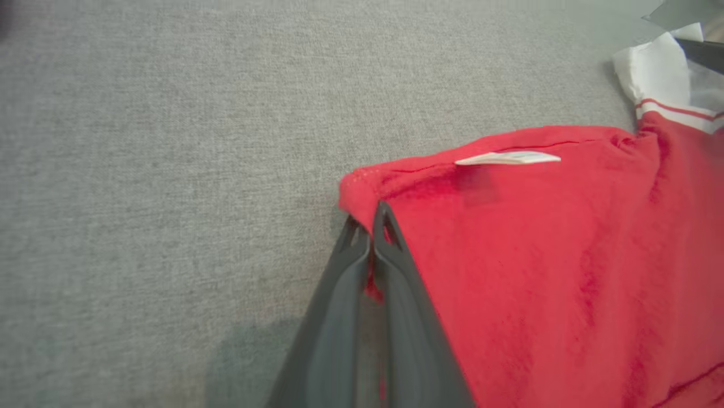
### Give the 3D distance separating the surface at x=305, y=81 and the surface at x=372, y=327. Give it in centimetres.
12.2 cm

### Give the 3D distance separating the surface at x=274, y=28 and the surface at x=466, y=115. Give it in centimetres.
12.2 cm

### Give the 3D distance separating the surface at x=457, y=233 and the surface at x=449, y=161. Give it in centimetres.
3.7 cm

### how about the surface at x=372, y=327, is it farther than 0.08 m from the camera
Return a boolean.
True

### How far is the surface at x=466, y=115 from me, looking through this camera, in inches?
6.4 in

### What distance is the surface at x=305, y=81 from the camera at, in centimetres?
14.4 cm

